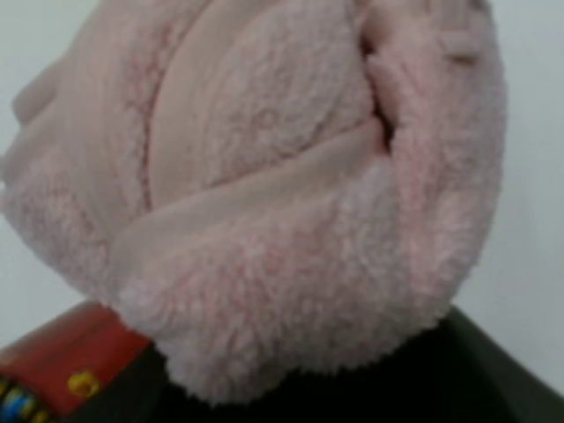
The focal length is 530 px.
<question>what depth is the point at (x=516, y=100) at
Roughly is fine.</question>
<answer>0.19 metres</answer>
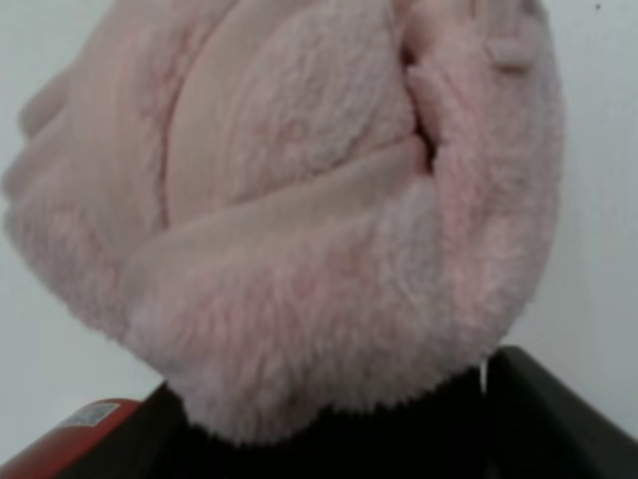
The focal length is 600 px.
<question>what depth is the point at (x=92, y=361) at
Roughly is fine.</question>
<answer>0.20 metres</answer>
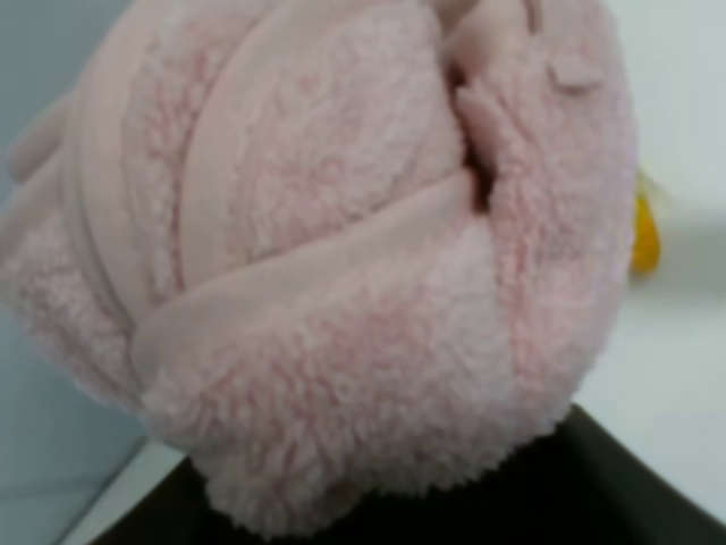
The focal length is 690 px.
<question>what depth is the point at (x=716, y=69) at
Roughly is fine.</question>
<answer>0.45 metres</answer>
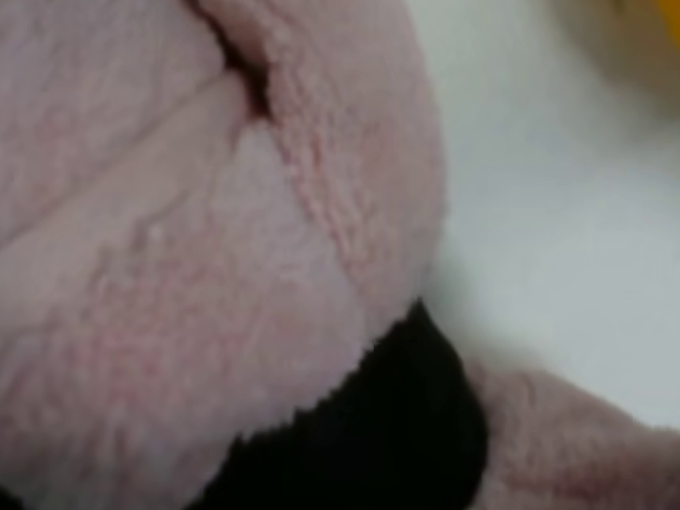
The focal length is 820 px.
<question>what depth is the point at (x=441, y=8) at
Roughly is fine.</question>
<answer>0.13 metres</answer>
